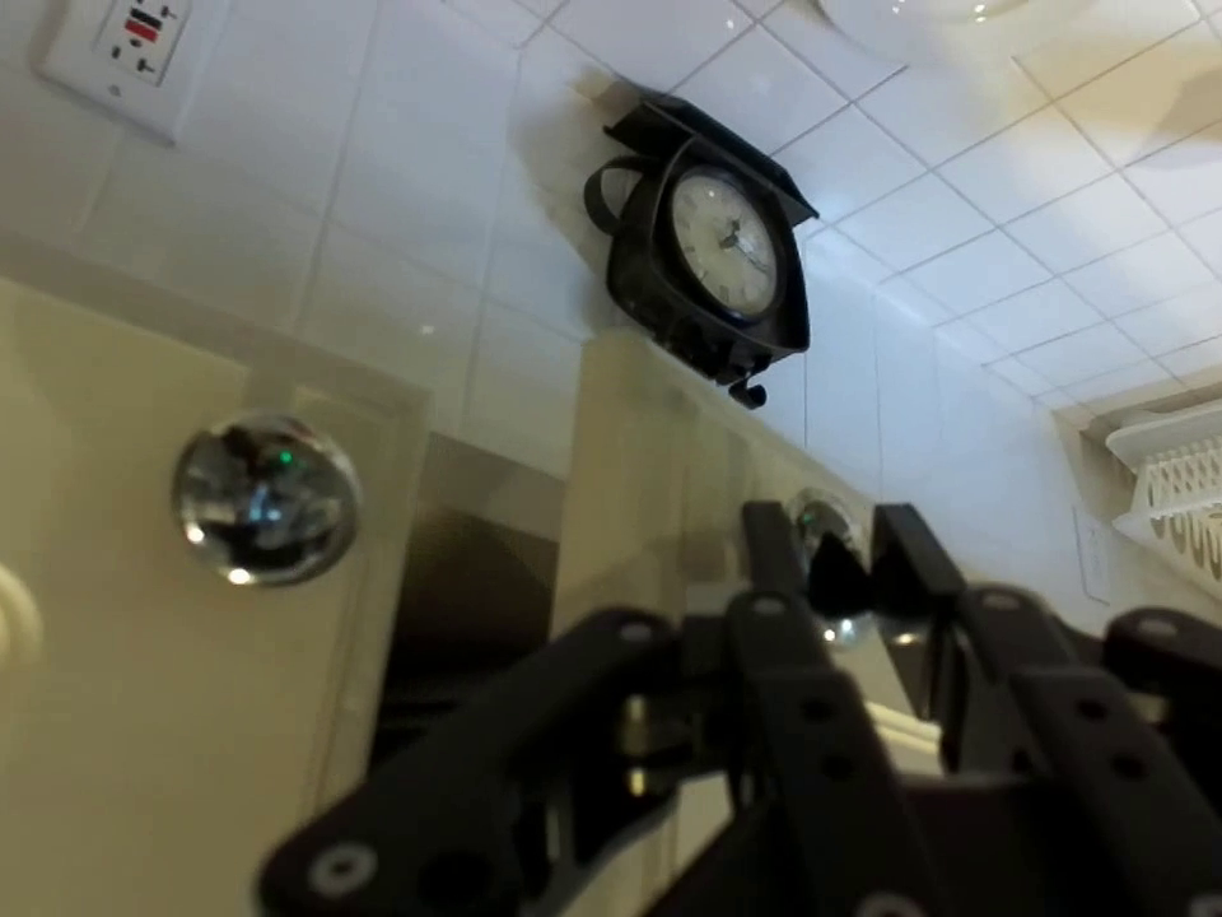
- Sweeping a ruler's edge top-to-bottom across the picture, which object does it meet first, the clock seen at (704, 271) or the round knob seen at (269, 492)?
(a) the round knob (b) the clock
- (b) the clock
- For someone behind the camera facing the same way, is the round knob on their left-hand side?
(a) no (b) yes
- (b) yes
- Of the right or left border of the picture, which does the round knob sit away from?
(a) left (b) right
- (b) right
- Which would a tape measure from the camera show a smaller reading for, the clock or the round knob?
(a) the clock (b) the round knob
- (b) the round knob
- With scissors working up from the picture's bottom, which of the clock or the round knob do they reach first?
(a) the round knob (b) the clock
- (a) the round knob
- Suppose the clock and the round knob traded spots. Would the clock then be nearer the camera than the round knob?
(a) no (b) yes
- (b) yes
